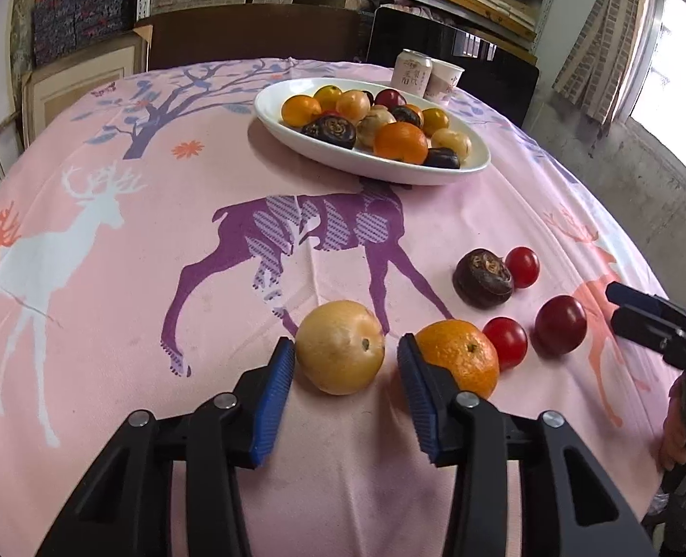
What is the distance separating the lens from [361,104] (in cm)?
27.2

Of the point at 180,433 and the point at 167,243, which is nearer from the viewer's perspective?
the point at 180,433

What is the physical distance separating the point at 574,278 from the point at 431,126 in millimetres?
234

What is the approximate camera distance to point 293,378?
0.434 feet

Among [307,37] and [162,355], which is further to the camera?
[307,37]

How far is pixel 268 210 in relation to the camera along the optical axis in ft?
0.660

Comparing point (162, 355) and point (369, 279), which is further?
point (369, 279)

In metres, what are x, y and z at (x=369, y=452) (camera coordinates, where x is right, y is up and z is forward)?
(0.011, -0.077, 0.115)

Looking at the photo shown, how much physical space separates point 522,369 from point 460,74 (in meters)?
0.527

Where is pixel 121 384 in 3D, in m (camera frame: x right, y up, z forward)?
(-0.107, -0.052, 0.108)

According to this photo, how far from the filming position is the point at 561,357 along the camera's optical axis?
0.161m

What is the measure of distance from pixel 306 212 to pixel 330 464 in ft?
0.521

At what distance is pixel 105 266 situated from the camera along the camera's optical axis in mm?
144

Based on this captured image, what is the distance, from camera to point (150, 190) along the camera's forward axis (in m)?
0.193

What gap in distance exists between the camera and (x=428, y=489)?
4.17 inches

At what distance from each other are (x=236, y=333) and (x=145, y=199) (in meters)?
0.140

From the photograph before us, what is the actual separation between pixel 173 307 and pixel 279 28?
118.8 centimetres

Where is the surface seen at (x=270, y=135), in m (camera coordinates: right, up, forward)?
(-0.073, 0.144, 0.269)

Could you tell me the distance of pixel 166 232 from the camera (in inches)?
6.76

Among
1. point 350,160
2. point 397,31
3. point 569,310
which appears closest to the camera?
point 569,310

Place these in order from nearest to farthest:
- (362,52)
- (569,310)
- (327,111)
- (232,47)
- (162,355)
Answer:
(162,355), (569,310), (327,111), (232,47), (362,52)

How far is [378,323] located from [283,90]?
1.008ft

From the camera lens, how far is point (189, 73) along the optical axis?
1.294 feet
